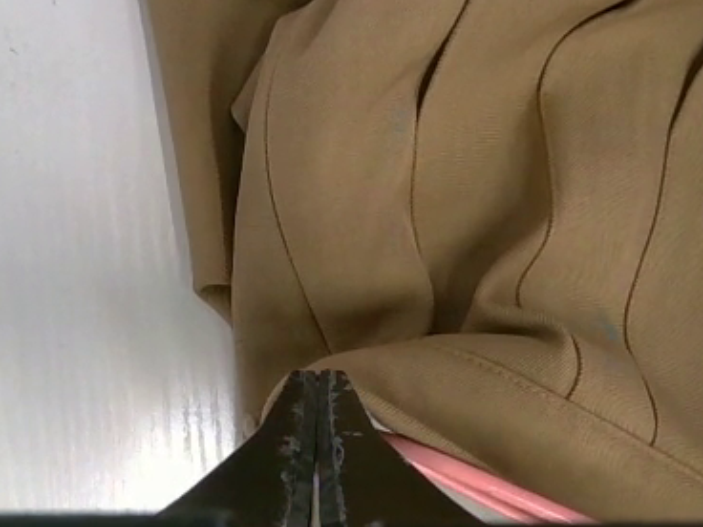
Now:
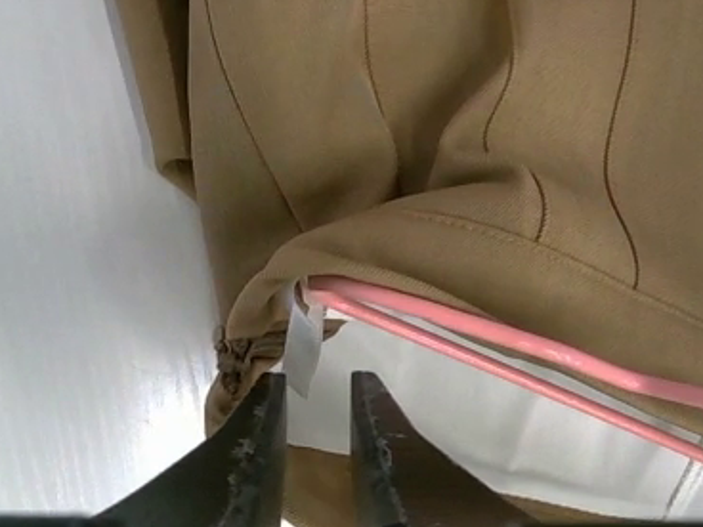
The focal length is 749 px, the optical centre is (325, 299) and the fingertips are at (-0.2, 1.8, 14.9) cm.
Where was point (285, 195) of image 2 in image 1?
[321, 327]
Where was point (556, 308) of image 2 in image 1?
[576, 463]
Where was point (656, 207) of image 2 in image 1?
[673, 365]
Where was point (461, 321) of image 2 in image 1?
[483, 481]
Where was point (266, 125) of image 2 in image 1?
[311, 265]
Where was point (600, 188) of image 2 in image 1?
[621, 343]
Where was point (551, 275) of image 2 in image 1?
[575, 430]
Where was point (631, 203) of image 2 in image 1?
[650, 360]
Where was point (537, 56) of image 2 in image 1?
[573, 215]
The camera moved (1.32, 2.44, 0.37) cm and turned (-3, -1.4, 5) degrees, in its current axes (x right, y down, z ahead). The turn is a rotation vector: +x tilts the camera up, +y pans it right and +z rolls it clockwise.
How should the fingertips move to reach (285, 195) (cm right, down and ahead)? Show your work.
In image 1: (321, 327)
Lens distortion: small
Without the rotation = (321, 327) rotated by (3, 1.4, -5) degrees = (340, 287)
Parallax in y = 287 - 195 = 92 px
Pixels from centre = 287 - 299 = -12 px
Depth = (focal length × move down - pixels from centre × move ahead) / parallax = (749 × 2.44 - (-12) × 0.37) / 92 = (1827.56 - (-4.44)) / 92 = 1832 / 92 = 19.9 cm
Right of the camera = (x - centre x) × depth / focal length = (285 - 325) × 19.9 / 749 = -1.1 cm
Down from the camera = (y - centre y) × depth / focal length = (195 - 299) × 19.9 / 749 = -2.8 cm
Offset = (right, down, depth) - fingertips = (-1.1, -2.8, 19.9) - (-0.2, 1.8, 14.9) = (-0.9, -4.6, 5.0) cm
Would the fingertips close on that exact spot? no
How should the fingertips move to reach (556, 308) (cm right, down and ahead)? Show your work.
In image 1: (576, 463)
Lens distortion: small
Without the rotation = (576, 463) rotated by (3, 1.4, -5) degrees = (606, 400)
Parallax in y = 400 - 308 = 92 px
Pixels from centre = 400 - 299 = 101 px
Depth = (focal length × move down - pixels from centre × move ahead) / parallax = (749 × 2.44 - 101 × 0.37) / 92 = (1827.56 - 37.37) / 92 = 1790.19 / 92 = 19.5 cm
Right of the camera = (x - centre x) × depth / focal length = (556 - 325) × 19.5 / 749 = 6.0 cm
Down from the camera = (y - centre y) × depth / focal length = (308 - 299) × 19.5 / 749 = 0.2 cm
Offset = (right, down, depth) - fingertips = (6.0, 0.2, 19.5) - (-0.2, 1.8, 14.9) = (6.2, -1.6, 4.6) cm
Would the fingertips close on that exact spot? no
